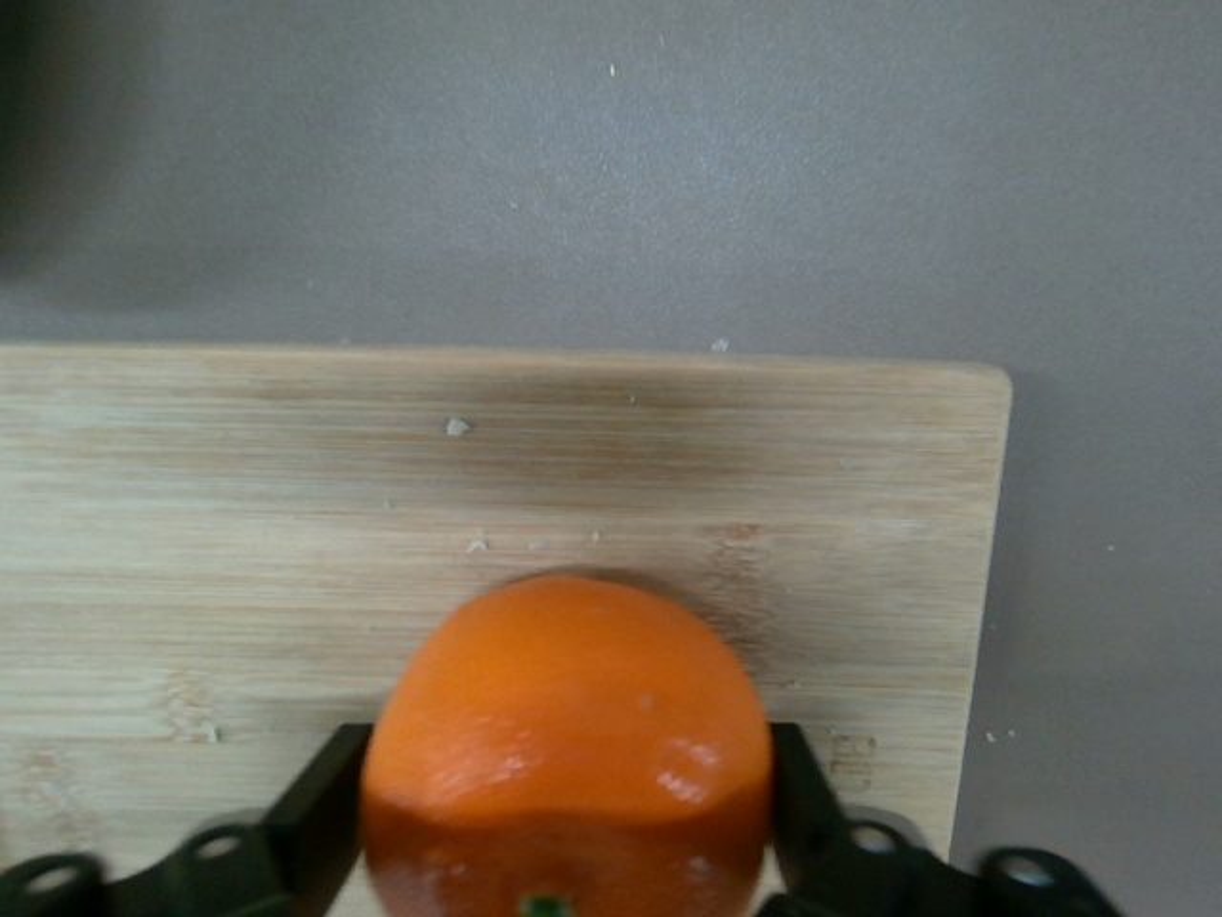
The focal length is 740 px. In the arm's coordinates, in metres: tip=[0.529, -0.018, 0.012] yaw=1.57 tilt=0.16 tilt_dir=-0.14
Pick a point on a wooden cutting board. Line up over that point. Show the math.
Wooden cutting board: at (230, 497)
Going straight down, the gripper lands at: (576, 700)
Offset right in the image ≈ -0.073 m
Offset up in the image ≈ 0.057 m
Image right, in the arm's axes = (cos(yaw), sin(yaw)) = (cos(1.57), sin(1.57)) = (0.001, 1.000)
Image up, in the arm's axes = (-sin(yaw), cos(yaw)) = (-1.000, 0.001)
Move = offset right · image right + offset up · image up = -0.073 · (0.001, 1.000) + 0.057 · (-1.000, 0.001) = (-0.057, -0.073) m
Target = tip + move = (0.529, -0.018) + (-0.057, -0.073) = (0.472, -0.091) m
Length of the move = √((-0.057)² + (-0.073)²) = 0.093 m
Lined up before moving (within 0.02 m)? 0.093 ≥ 0.02, so no
